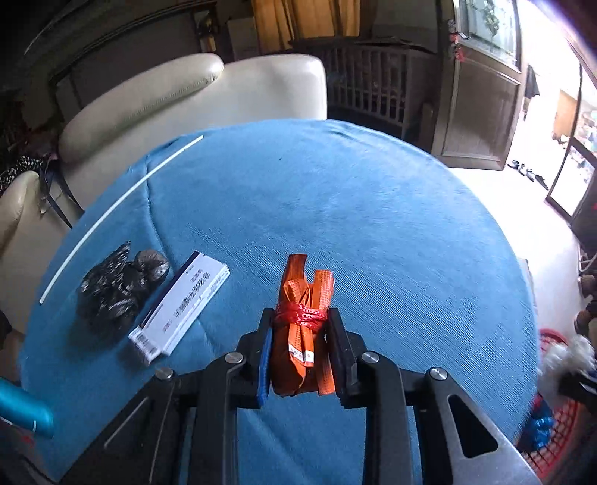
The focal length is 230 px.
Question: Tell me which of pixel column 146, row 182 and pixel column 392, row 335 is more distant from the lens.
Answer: pixel column 146, row 182

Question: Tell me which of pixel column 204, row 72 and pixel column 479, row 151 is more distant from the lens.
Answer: pixel column 479, row 151

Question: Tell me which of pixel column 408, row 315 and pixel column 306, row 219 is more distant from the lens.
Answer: pixel column 306, row 219

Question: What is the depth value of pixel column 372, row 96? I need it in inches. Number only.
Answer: 58.9

